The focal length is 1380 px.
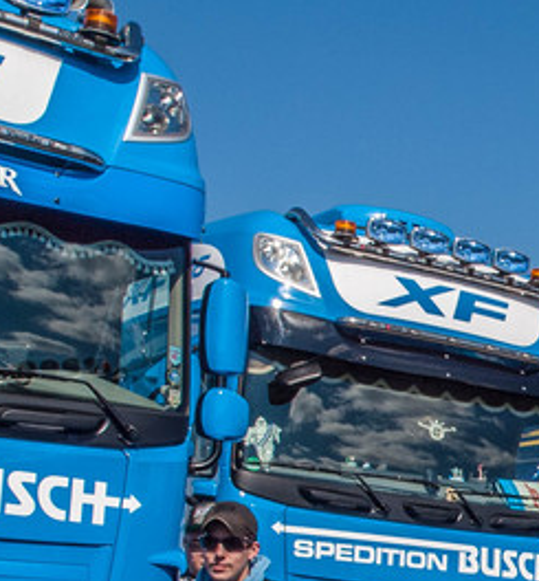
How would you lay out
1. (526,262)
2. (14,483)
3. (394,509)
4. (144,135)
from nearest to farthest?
(14,483) → (144,135) → (394,509) → (526,262)

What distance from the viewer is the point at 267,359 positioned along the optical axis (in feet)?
24.3

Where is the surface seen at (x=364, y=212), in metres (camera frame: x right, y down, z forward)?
(0.59, -0.48, 8.60)

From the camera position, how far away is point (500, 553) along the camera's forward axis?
24.7 feet

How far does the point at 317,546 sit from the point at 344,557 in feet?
0.51

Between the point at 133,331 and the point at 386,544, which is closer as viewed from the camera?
the point at 133,331

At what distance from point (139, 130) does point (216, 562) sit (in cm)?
227

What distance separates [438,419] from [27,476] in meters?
3.18

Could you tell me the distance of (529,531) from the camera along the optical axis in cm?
768

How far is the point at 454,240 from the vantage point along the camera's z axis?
8.41 metres

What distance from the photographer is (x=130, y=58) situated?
20.6ft

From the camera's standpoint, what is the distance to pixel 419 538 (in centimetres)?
730

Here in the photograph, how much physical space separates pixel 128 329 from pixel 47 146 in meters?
0.82

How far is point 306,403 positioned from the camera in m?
7.42

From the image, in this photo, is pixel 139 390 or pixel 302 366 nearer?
pixel 139 390

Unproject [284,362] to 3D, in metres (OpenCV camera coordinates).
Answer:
(0.08, 0.39, 7.47)

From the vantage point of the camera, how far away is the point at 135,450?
5.55 metres

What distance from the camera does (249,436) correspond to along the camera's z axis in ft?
23.5

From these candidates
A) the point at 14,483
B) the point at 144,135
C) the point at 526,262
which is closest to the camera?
the point at 14,483

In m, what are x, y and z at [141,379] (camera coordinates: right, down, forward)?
(-0.54, 0.38, 5.81)

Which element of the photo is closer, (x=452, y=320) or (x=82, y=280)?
(x=82, y=280)

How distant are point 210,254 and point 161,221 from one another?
0.52 meters

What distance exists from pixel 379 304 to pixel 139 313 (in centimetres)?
223
